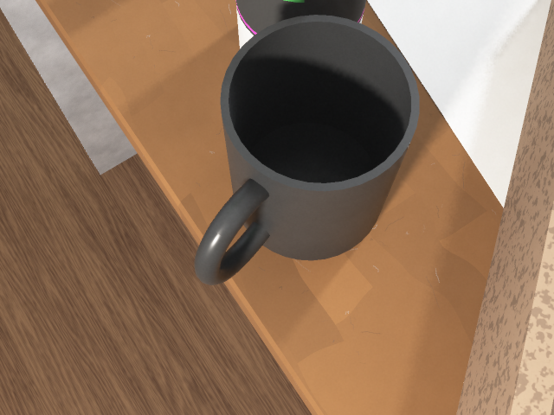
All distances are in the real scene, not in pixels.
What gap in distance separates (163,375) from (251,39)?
1004mm

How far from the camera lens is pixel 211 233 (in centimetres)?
24.8

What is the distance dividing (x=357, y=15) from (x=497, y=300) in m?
0.136

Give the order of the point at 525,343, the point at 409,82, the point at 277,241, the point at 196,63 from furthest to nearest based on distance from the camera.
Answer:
the point at 196,63 → the point at 277,241 → the point at 409,82 → the point at 525,343

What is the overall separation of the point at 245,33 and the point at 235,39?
3.9cm

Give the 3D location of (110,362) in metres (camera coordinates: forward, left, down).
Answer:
(1.190, 0.285, 0.266)

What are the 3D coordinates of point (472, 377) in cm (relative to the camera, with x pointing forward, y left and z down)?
(28.9, -8.1, 7.1)

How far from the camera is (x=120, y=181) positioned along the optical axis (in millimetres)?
1306

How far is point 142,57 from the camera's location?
357 millimetres

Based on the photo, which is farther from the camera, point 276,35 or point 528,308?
point 276,35

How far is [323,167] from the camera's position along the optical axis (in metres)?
0.332

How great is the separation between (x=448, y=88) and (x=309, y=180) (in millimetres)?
88

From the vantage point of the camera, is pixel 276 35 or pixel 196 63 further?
pixel 196 63

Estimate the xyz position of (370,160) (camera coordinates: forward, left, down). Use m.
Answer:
(0.333, -0.045, -0.023)

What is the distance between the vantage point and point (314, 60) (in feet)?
0.945

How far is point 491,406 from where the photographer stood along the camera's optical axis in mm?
248

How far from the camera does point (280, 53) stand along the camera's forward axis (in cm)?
27.7

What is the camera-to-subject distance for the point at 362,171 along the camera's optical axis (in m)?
0.331

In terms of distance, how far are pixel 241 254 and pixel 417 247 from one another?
0.086 metres

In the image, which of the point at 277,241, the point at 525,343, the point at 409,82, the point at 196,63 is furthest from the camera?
the point at 196,63

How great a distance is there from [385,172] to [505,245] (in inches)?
3.54

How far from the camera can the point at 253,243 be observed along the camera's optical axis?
29.7 centimetres
